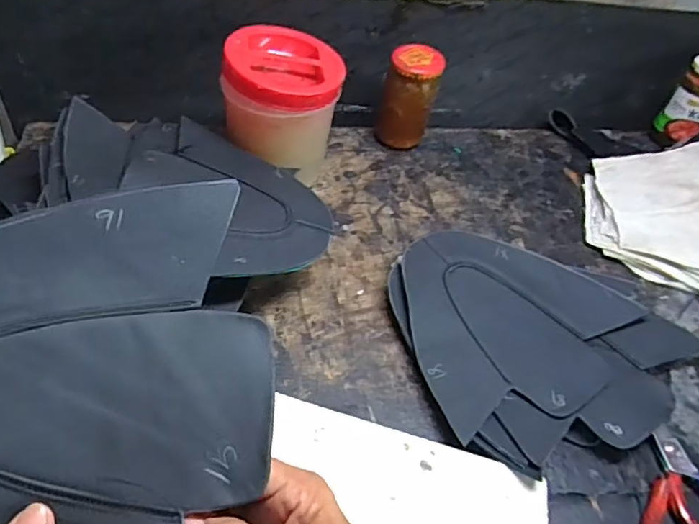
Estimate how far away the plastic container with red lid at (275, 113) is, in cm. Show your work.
Edges: (300, 30), (301, 180)
Actual span ≈ 15.9 cm
Span in pixels = √((301 − 300)² + (180 − 30)²) = 150 px
Focal length ≈ 550 px
Depth = focal length × actual span ÷ span in pixels = 550 × 15.9 ÷ 150 = 58.3 cm
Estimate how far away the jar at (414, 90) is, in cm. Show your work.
Edges: (422, 44), (396, 150)
Actual span ≈ 13.1 cm
Span in pixels = √((422 − 396)² + (150 − 44)²) = 109 px
Depth = focal length × actual span ÷ span in pixels = 550 × 13.1 ÷ 109 = 66.1 cm
